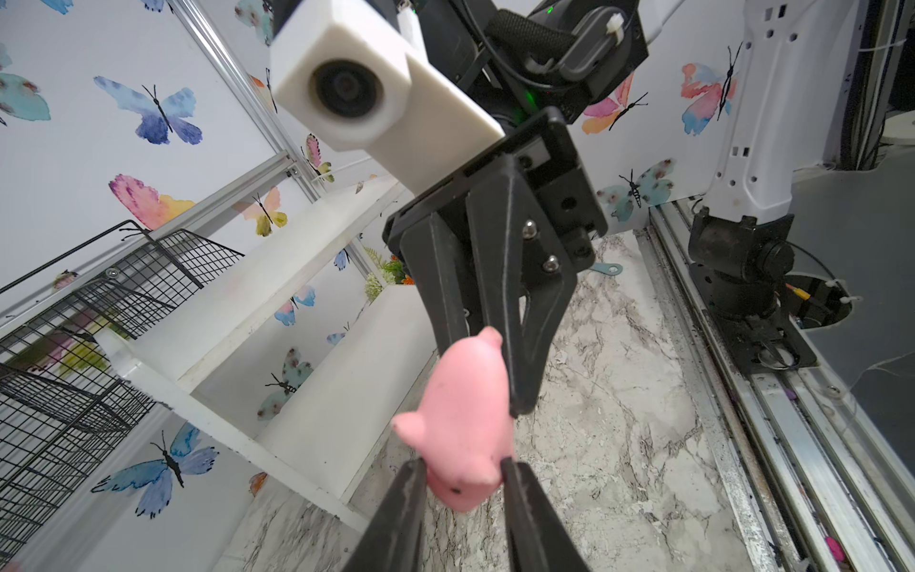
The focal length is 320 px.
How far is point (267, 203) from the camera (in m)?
0.692
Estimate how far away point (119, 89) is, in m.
0.500
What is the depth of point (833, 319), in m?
0.388
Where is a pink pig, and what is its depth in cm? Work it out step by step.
Location: (459, 430)
Opposite edges: (428, 383), (513, 450)
Apparent size = sqrt((513 - 428)^2 + (450 - 383)^2) = 108 px
Physical size ≈ 2.9 cm
Distance = focal length * physical size / apparent size = 320 * 2.9 / 108 = 8.6 cm
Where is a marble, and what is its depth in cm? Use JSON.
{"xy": [611, 442], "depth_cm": 39.5}
